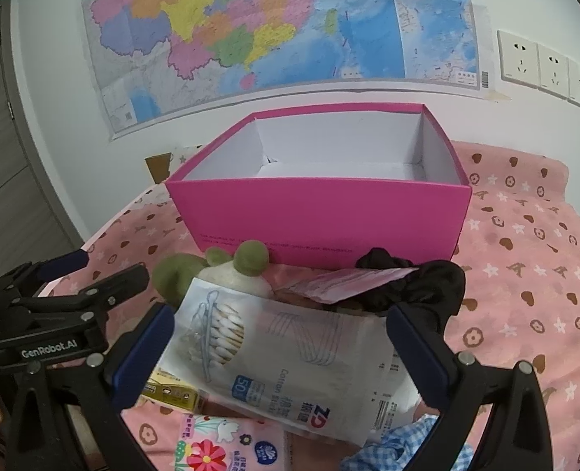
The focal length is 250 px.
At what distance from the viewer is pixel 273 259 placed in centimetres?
27.2

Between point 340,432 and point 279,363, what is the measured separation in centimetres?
6.0

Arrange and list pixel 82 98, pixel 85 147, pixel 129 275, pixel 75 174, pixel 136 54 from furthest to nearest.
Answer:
pixel 75 174 → pixel 85 147 → pixel 82 98 → pixel 136 54 → pixel 129 275

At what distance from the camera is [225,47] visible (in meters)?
0.361

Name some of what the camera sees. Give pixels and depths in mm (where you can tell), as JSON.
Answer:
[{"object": "green plush frog", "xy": [215, 263], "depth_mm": 212}, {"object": "empty pink box", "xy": [322, 218], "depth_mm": 212}, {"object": "pink sachet", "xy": [346, 284], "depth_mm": 161}, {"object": "black scrunchie", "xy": [416, 284], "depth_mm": 179}, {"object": "cotton swab bag", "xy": [285, 354], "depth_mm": 146}, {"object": "floral tissue pack", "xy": [231, 453]}]

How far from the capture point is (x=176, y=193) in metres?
0.251

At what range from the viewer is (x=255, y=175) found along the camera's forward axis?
43.9cm

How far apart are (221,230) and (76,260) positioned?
15.9 centimetres

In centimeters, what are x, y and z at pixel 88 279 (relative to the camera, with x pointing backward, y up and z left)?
(-29.8, -7.0, 31.1)

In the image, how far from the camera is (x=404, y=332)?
0.091 metres

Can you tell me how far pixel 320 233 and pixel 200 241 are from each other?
15.5cm

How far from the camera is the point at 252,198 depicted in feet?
0.722

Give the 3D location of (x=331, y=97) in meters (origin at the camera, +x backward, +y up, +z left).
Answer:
(-0.378, 0.232, -0.073)

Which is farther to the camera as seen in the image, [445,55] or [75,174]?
[75,174]

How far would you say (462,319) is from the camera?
0.175 metres

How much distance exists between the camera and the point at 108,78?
46.1 cm

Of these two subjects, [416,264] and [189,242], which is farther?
[189,242]

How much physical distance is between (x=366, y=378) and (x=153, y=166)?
0.663 meters
